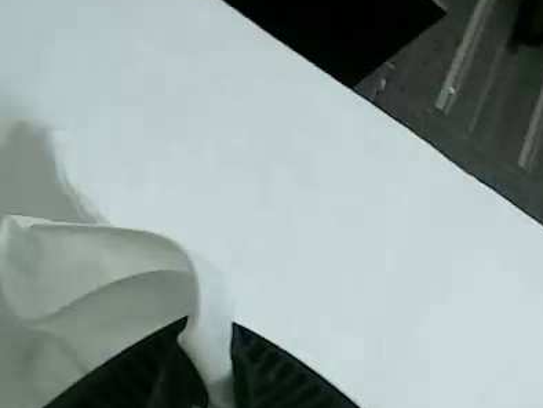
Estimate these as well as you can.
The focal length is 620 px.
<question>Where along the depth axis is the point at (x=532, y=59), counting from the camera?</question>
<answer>1.594 m</answer>
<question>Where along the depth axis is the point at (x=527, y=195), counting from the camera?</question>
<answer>1.431 m</answer>
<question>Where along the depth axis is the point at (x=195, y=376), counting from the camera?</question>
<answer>0.127 m</answer>
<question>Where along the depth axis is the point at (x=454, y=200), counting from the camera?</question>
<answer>0.381 m</answer>
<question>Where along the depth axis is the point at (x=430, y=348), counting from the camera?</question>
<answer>0.341 m</answer>
